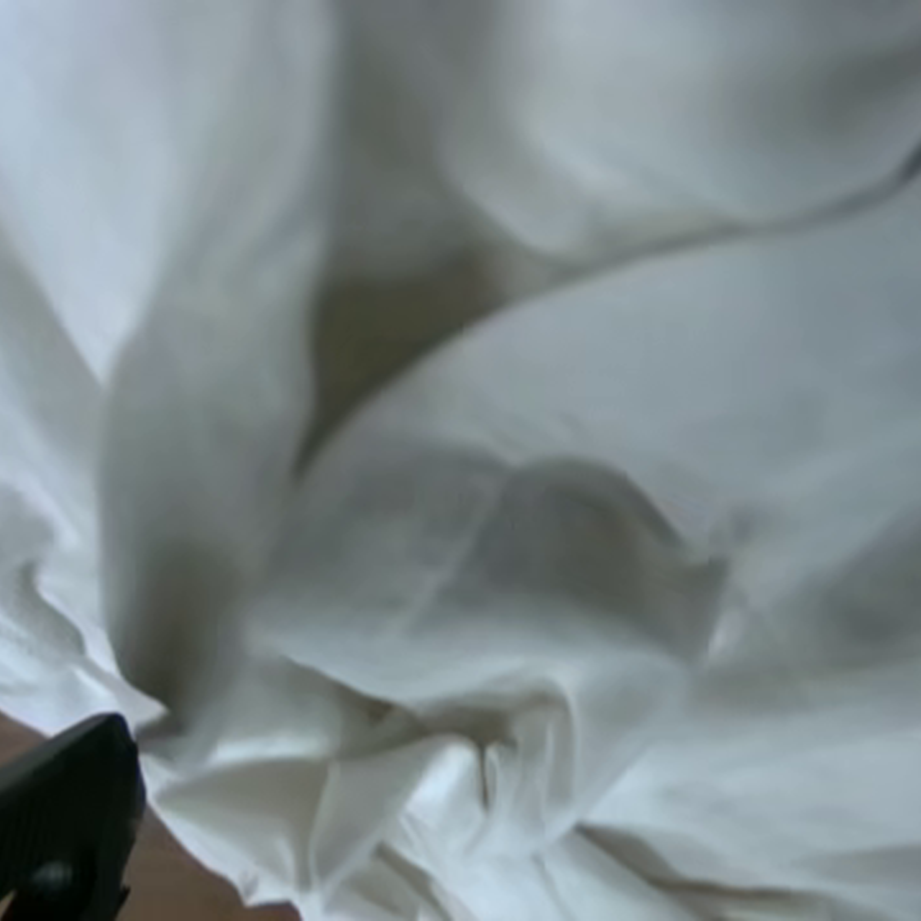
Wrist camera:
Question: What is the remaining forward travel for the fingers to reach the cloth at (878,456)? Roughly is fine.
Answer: That'd be 4 centimeters.

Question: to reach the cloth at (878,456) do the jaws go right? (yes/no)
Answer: Yes.

